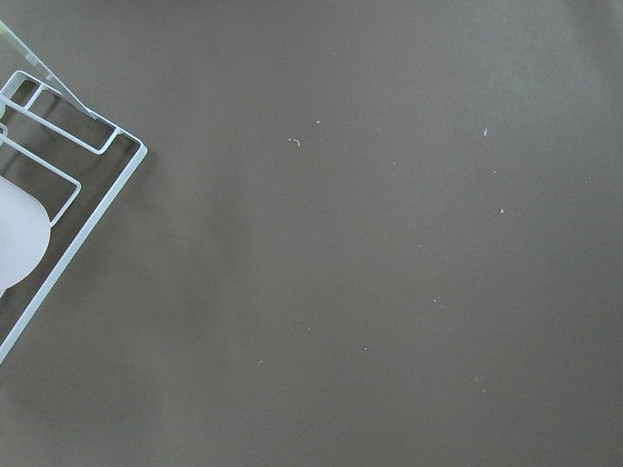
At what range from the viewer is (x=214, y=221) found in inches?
16.07

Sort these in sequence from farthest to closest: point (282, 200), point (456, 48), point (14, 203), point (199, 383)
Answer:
point (456, 48)
point (282, 200)
point (199, 383)
point (14, 203)

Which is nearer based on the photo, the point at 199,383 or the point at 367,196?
the point at 199,383

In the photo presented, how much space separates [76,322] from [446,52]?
38.6cm

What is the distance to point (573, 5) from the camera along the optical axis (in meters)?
0.456

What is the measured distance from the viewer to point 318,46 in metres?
0.440

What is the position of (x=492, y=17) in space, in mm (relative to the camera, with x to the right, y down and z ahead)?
(164, -196, 451)

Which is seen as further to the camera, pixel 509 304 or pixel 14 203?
pixel 509 304

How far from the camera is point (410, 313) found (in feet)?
1.313

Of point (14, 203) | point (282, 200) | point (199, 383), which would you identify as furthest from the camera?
point (282, 200)

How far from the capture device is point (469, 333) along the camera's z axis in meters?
0.399

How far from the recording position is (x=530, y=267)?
0.411m

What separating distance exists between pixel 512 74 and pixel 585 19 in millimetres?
91

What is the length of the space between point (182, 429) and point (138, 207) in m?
0.178

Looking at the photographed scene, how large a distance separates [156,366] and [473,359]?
0.816ft

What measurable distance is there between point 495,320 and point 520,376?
0.047 m

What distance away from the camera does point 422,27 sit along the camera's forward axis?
0.447m

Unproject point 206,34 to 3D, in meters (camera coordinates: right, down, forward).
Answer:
(-0.093, -0.177, 0.438)

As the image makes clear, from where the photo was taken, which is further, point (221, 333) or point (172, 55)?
point (172, 55)

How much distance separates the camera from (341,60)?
439mm

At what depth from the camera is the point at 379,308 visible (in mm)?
400

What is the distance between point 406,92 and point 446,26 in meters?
0.076

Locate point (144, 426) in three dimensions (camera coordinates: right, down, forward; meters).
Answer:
(-0.127, 0.147, 0.377)
